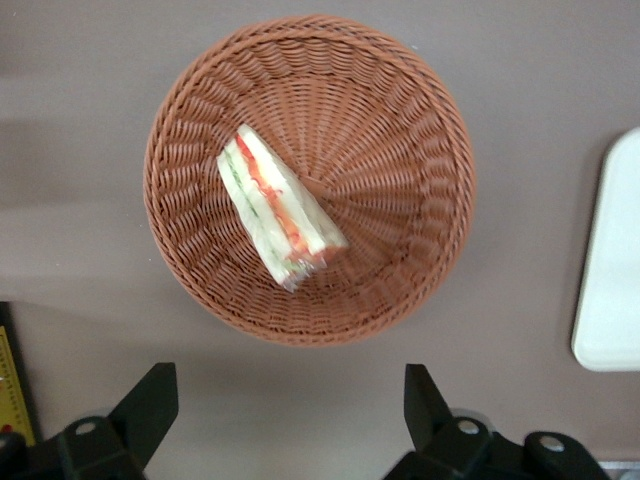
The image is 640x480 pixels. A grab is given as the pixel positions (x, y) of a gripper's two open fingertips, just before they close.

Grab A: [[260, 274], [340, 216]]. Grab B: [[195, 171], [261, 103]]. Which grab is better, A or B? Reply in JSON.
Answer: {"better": "A", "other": "slips"}

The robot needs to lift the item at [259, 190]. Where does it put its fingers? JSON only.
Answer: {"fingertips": [[235, 254], [318, 182]]}

